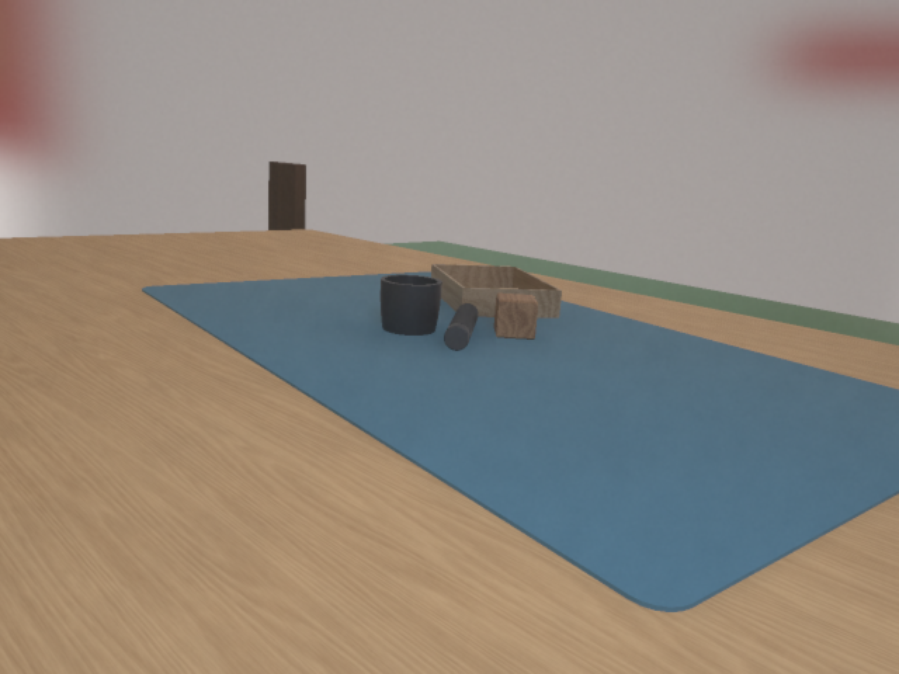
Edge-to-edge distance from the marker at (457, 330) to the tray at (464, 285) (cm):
0.5
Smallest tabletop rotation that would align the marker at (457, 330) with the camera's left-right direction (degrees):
83
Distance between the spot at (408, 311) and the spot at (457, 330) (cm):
5.0
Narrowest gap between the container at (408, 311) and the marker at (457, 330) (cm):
1.1
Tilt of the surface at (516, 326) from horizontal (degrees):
90
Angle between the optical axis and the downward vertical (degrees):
76
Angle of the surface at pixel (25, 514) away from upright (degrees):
90
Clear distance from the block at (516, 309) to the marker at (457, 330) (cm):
1.3
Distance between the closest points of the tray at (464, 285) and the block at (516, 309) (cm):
4.3
